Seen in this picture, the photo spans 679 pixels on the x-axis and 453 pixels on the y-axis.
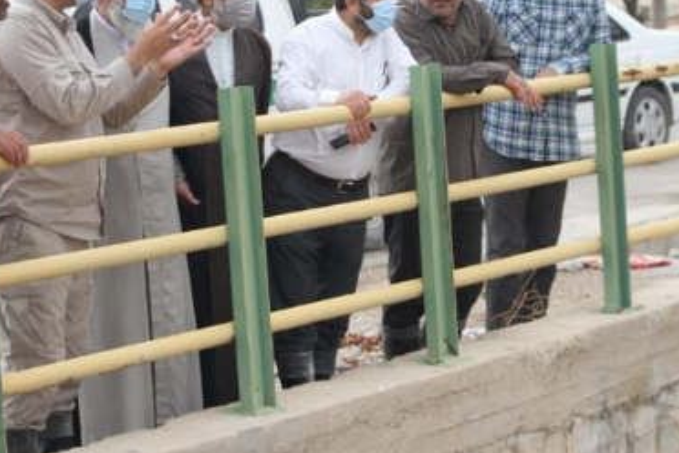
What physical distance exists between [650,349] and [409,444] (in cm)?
129

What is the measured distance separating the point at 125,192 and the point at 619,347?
180 centimetres

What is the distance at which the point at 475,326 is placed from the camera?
26.4ft

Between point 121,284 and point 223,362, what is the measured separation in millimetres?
406

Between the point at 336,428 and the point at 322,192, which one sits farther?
the point at 322,192

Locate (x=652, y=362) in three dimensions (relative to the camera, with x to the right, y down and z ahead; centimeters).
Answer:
(110, 48, 599)

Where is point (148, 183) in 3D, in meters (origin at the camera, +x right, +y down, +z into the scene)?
(-0.59, -0.13, 5.24)

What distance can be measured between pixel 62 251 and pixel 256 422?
0.74 meters

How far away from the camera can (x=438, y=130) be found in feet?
17.1

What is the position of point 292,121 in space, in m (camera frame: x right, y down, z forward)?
(-0.13, -0.29, 4.78)

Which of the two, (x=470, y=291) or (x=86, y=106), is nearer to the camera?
(x=86, y=106)

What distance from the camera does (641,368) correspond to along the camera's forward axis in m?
5.95

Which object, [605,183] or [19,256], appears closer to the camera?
[19,256]

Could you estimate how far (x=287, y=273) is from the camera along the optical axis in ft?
18.4

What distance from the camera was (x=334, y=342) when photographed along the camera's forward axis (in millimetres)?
5806

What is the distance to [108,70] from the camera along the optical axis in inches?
186

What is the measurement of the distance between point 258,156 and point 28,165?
762mm

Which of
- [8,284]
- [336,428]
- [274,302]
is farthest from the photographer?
[274,302]

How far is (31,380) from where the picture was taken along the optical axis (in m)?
4.19

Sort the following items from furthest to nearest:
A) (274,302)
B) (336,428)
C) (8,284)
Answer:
(274,302), (336,428), (8,284)

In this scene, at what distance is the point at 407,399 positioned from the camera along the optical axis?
16.5 ft

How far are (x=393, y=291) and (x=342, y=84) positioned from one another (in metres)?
0.86

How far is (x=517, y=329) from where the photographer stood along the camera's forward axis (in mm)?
5730
